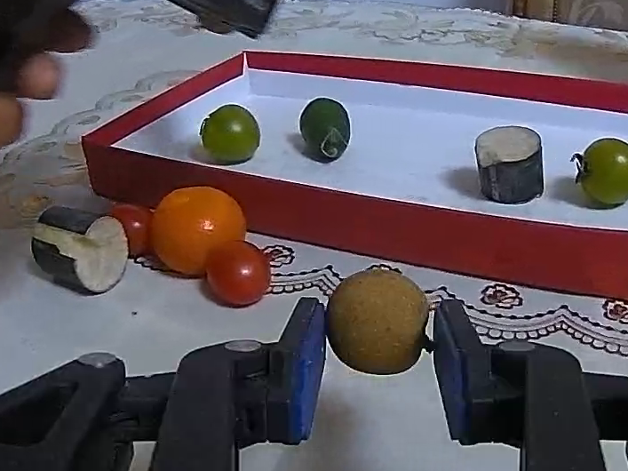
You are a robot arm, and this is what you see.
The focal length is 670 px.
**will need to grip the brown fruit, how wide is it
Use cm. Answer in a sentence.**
From the image, the width of the brown fruit is estimated at 2.0 cm.

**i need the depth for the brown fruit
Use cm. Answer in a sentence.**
From the look of it, the brown fruit is 12.6 cm from the camera.

